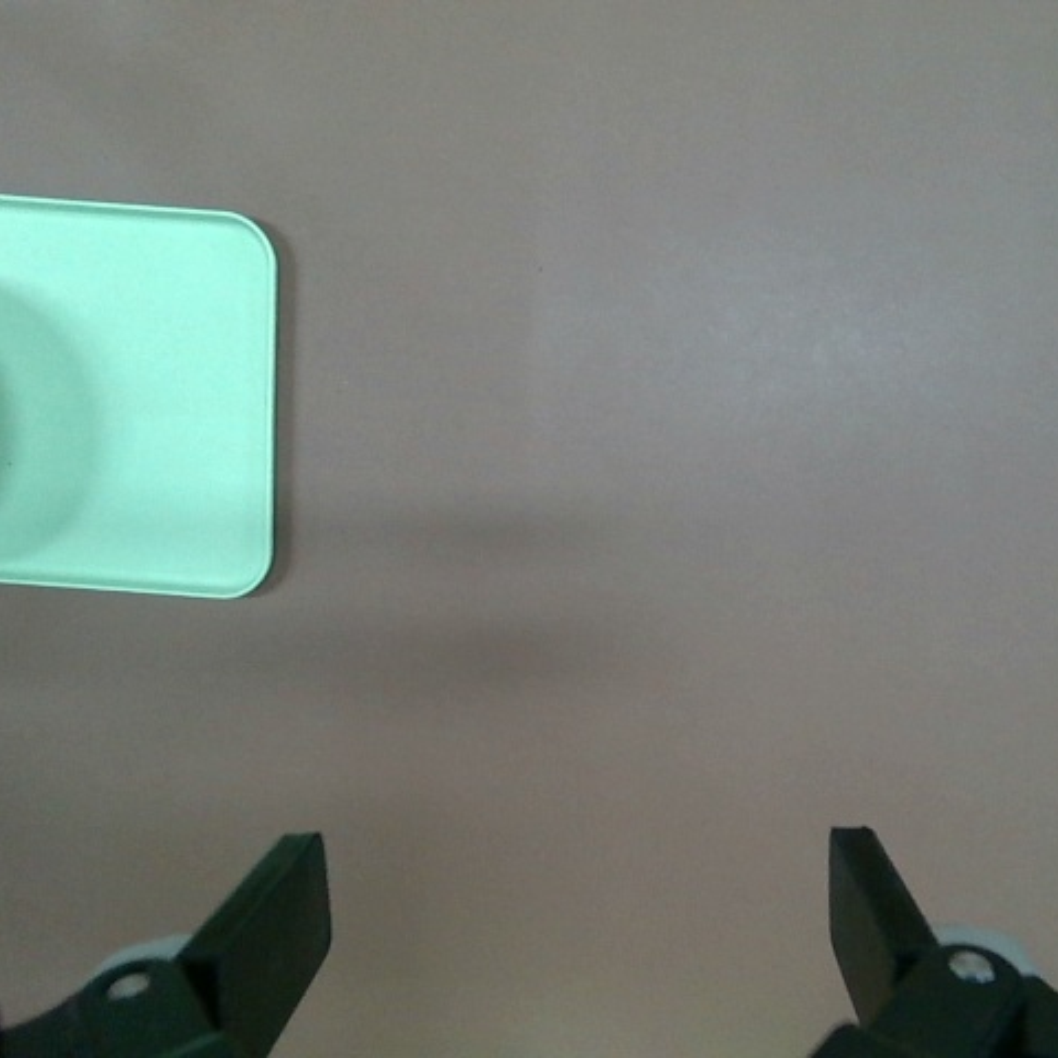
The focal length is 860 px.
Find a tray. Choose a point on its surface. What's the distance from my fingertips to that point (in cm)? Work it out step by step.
Where the fingertips would meet: pixel (579, 843), depth ≈ 16.4 cm
Tray: pixel (109, 331), depth ≈ 58.7 cm
Forward = object depth − fingertip depth = 58.7 − 16.4 = 42.3 cm
Right of the fingertips ≈ -35.5 cm
Down from the fingertips ≈ -19.9 cm
Distance = √(forward² + right² + down²) = √(42.3² + (-35.5)² + (-19.9)²) = 58.7 cm
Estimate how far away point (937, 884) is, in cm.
64.0
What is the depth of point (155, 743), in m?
0.631
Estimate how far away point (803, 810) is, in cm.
63.3
